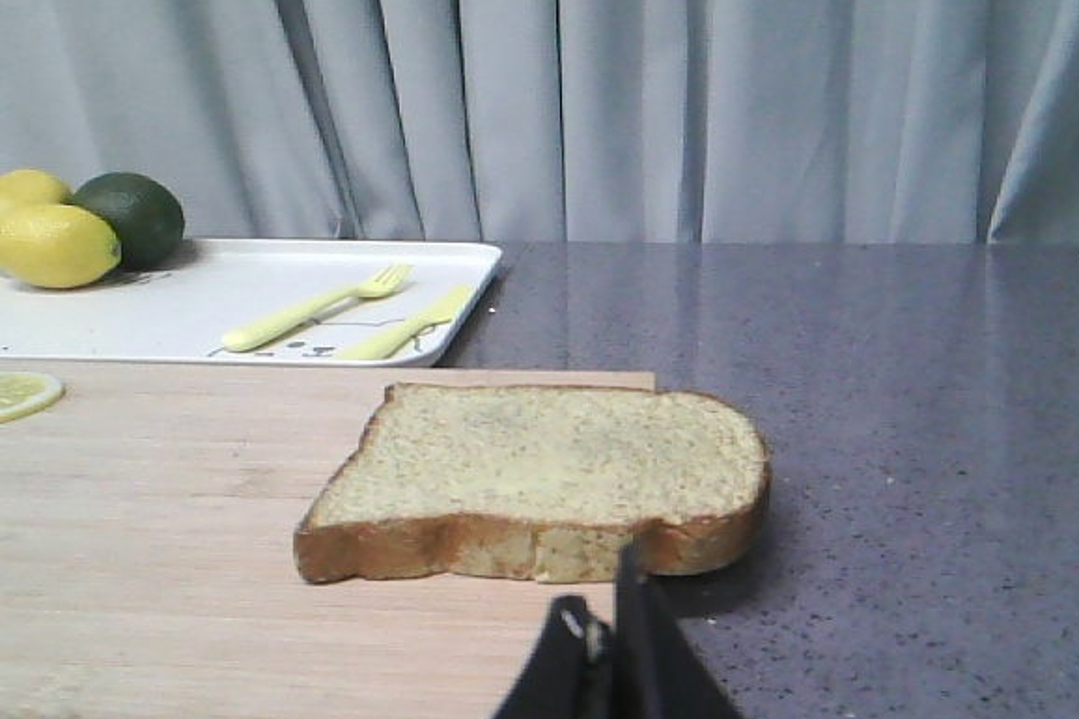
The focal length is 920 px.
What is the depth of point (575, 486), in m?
0.288
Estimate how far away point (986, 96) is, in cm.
68.9
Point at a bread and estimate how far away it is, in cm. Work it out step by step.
Location: (551, 480)
Edge pixels: (327, 483), (769, 480)
Size in pixels = sqrt((769 - 327)^2 + (483 - 480)^2) = 442 px
Physical size ≈ 14.0 cm
Distance = focal length * physical size / size in pixels = 920 * 14.0 / 442 = 29.1 cm
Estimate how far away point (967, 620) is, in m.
0.278
